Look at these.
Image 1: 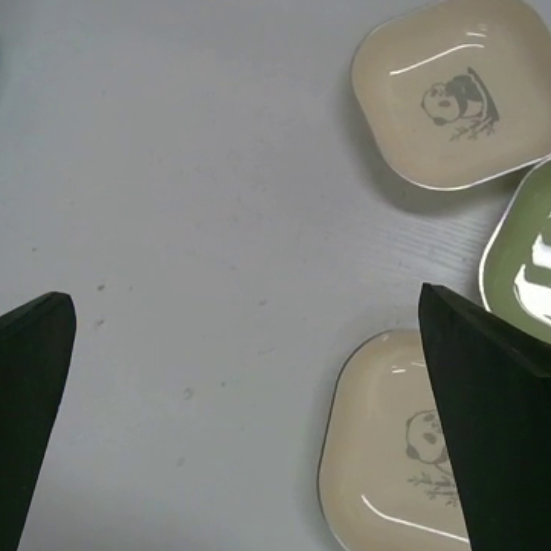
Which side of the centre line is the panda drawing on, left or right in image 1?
Right.

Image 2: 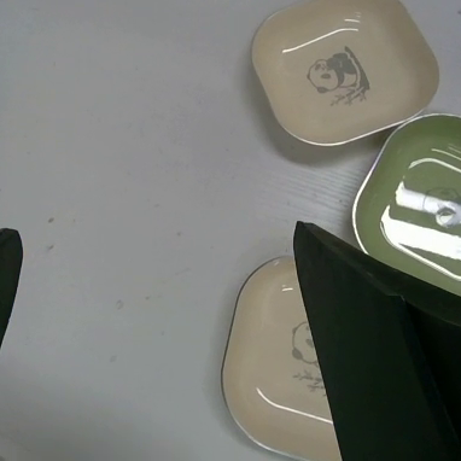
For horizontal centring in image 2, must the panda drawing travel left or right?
Left.

